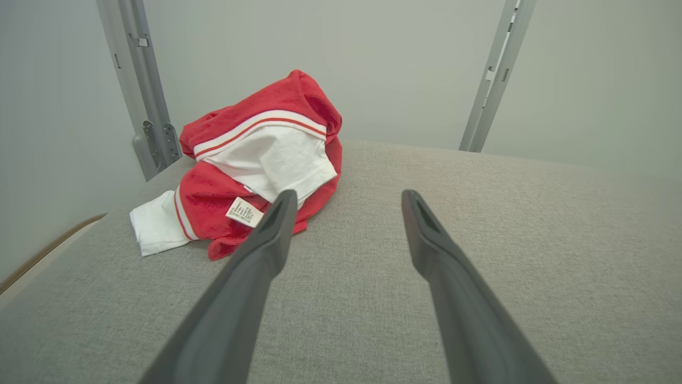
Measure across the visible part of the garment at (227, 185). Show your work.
Actual span ≈ 23.6 cm
Opposite edges: (135, 232), (338, 130)
Apparent span = √((338 - 135)² + (232 - 130)²) = 227 px
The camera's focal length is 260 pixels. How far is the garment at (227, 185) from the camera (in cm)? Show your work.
Depth = focal length × actual span / apparent span = 260 × 23.6 / 227 = 27.0 cm
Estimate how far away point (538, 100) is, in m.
0.747
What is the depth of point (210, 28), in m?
0.705
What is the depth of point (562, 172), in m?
0.455
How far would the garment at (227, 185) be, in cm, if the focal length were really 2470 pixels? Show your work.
Depth = focal length × actual span / apparent span = 2470 × 23.6 / 227 = 256.8 cm
